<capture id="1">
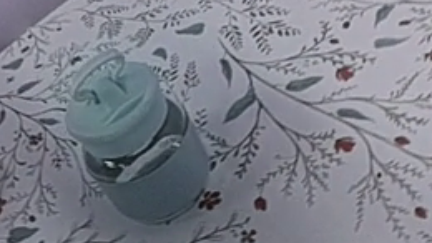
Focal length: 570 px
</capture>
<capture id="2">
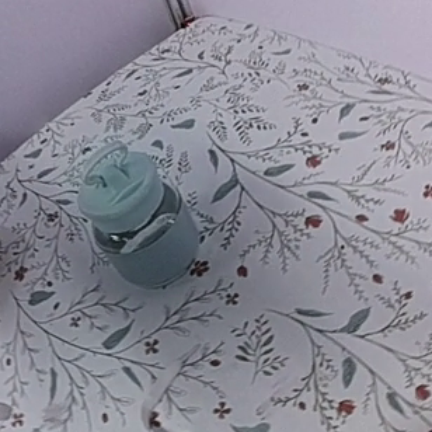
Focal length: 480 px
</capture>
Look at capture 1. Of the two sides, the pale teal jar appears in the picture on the left.
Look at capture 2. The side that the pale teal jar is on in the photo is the left.
